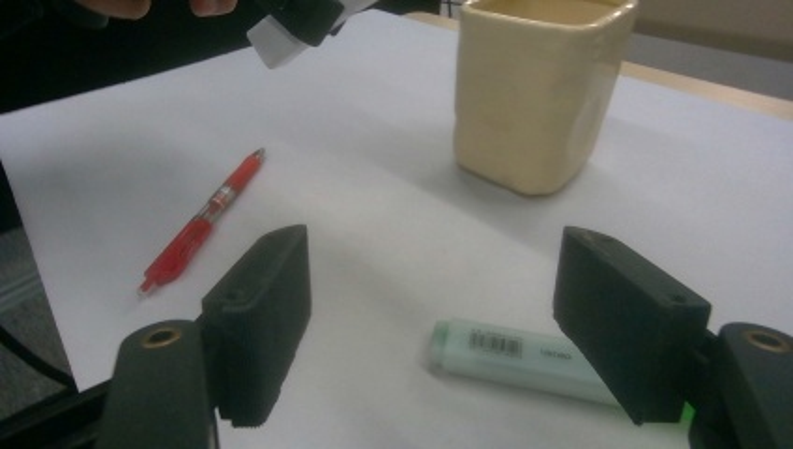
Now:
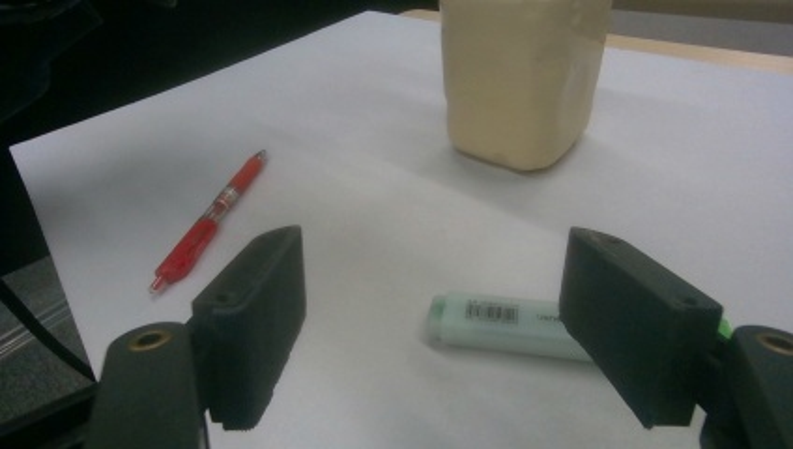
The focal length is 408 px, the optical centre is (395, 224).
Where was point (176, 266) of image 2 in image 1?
[167, 267]
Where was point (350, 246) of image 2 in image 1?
[350, 259]
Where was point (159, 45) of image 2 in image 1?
[155, 24]
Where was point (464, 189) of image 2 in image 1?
[468, 209]
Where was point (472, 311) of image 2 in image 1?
[476, 341]
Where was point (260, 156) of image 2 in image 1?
[259, 154]
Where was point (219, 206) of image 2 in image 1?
[215, 206]
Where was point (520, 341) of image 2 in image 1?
[524, 376]
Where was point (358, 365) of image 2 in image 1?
[356, 388]
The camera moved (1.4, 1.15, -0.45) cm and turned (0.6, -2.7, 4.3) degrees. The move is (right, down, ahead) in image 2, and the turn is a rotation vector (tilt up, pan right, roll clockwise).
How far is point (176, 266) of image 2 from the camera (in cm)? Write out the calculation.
In image 1: (167, 267)
Lens distortion: small
Corrected for the turn = (167, 267) rotated by (-0.6, 2.7, -4.3) degrees = (195, 286)
Disparity in y = 286 - 266 = 20 px
Pixels from centre = 286 - 224 = 62 px
Depth = (focal length × move down - pixels from centre × move ahead) / disparity = (408 × 1.15 - 62 × (-0.45)) / 20 = (469.2 - (-27.9)) / 20 = 497.1 / 20 = 24.9 cm
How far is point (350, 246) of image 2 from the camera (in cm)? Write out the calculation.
In image 1: (350, 259)
Lens distortion: small
Corrected for the turn = (350, 259) rotated by (-0.6, 2.7, -4.3) degrees = (372, 266)
Disparity in x = 372 - 350 = 22 px
Pixels from centre = 372 - 395 = -23 px
Depth = (focal length × move right - pixels from centre × move ahead) / disparity = (408 × 1.4 - (-23) × (-0.45)) / 22 = (571.2 - 10.35) / 22 = 560.85 / 22 = 25.5 cm
